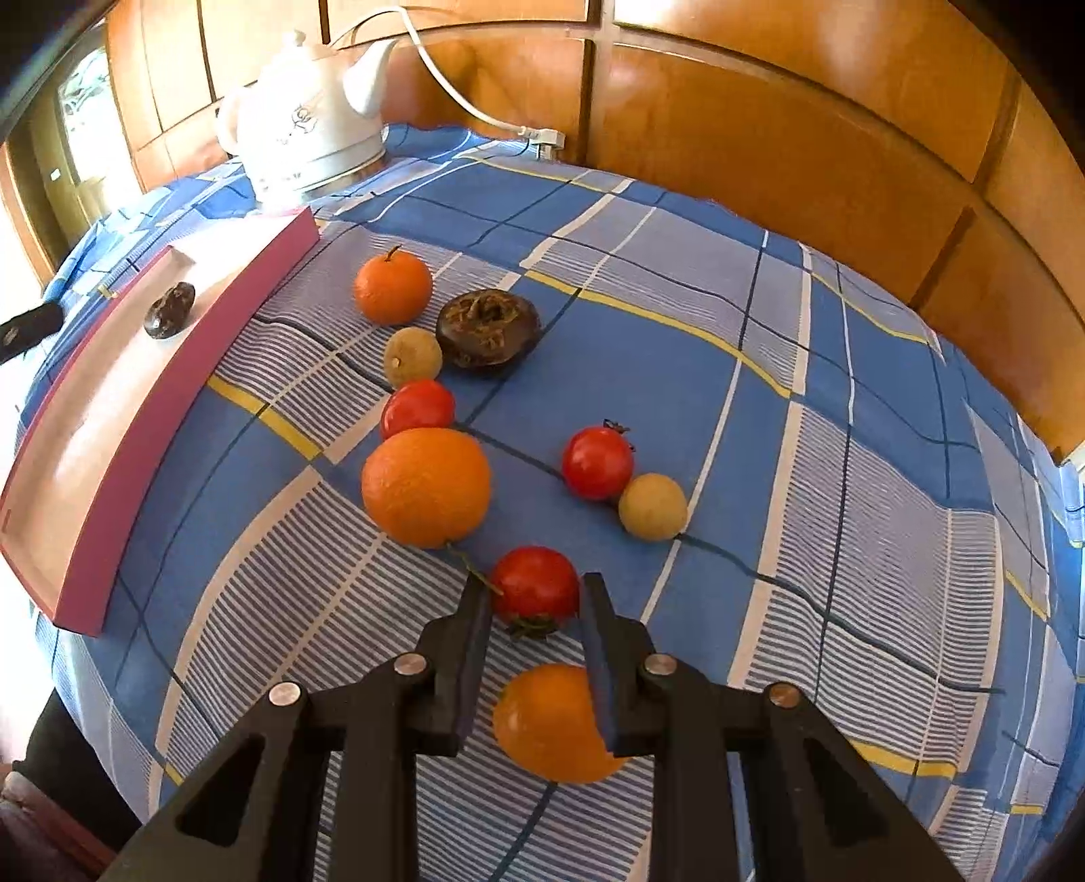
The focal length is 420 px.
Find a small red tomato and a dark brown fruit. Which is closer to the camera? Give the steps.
Small red tomato: pixel (535, 587), depth: about 11.7 cm
Dark brown fruit: pixel (487, 330), depth: about 16.9 cm
Depths: 11.7 < 16.9
Answer: small red tomato
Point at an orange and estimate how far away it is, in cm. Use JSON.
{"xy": [550, 723], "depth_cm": 9.1}
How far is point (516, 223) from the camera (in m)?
0.253
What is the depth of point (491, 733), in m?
0.108
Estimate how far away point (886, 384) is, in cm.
20.1
